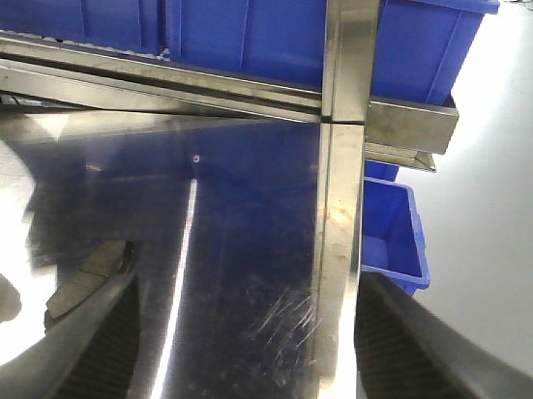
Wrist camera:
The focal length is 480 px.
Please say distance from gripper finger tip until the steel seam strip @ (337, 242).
361 millimeters
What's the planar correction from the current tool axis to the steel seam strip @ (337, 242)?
92 millimeters right, then 147 millimeters down
